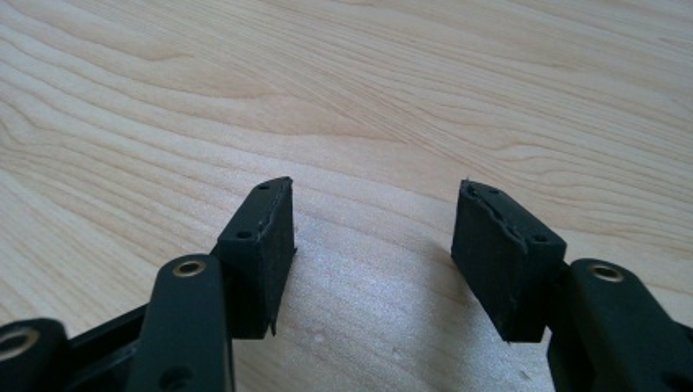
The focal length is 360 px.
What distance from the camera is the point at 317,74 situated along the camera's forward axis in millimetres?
161

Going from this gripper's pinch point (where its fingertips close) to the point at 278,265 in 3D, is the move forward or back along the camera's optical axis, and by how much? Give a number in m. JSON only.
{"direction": "back", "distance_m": 0.033}

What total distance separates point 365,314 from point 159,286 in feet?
0.182

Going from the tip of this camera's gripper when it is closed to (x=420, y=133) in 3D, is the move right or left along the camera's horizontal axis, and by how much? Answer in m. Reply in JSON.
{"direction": "right", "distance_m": 0.021}

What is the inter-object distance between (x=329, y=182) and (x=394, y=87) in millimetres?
62

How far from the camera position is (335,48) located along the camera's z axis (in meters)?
0.175

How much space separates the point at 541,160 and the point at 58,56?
0.213 m

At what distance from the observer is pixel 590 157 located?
139 mm

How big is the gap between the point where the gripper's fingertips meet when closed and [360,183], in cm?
1.7

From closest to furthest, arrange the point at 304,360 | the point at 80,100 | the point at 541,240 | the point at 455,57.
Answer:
1. the point at 541,240
2. the point at 304,360
3. the point at 80,100
4. the point at 455,57

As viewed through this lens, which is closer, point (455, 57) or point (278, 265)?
point (278, 265)

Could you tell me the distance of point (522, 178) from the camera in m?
0.130

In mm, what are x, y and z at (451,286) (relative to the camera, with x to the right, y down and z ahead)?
(31, 27, 104)

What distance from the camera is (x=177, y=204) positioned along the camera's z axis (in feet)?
0.379

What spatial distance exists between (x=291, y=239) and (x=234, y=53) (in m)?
0.111

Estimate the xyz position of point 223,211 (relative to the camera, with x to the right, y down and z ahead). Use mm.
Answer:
(-40, 5, 115)

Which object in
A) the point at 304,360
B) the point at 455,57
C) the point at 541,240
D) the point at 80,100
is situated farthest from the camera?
the point at 455,57

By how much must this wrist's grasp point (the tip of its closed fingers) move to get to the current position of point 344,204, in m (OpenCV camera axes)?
(-0.009, -0.003, 0.007)

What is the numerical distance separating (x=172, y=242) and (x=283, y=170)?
1.69 inches

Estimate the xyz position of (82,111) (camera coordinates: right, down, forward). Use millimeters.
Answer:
(-104, -33, 139)

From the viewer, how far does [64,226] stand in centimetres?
10.9

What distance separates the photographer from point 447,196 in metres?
0.124

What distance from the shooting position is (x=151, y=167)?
0.124 meters

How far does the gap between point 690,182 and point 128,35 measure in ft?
0.825

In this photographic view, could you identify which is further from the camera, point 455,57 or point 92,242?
point 455,57

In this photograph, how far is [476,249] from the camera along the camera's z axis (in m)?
0.083

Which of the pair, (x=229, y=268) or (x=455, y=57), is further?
(x=455, y=57)
